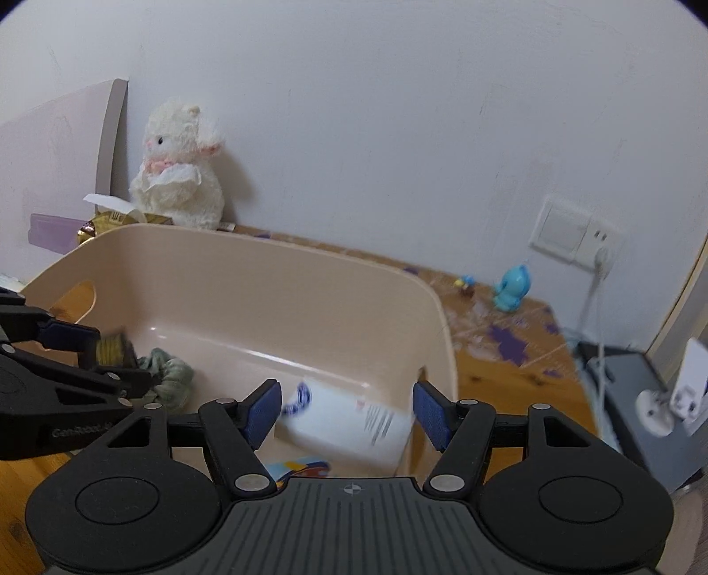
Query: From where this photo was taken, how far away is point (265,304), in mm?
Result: 280 mm
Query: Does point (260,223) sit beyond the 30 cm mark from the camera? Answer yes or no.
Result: Yes
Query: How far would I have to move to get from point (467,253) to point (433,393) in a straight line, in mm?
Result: 439 mm
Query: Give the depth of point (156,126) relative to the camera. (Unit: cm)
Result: 37.7 cm
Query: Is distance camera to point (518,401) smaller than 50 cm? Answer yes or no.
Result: Yes
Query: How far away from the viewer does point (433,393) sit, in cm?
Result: 11.8 cm
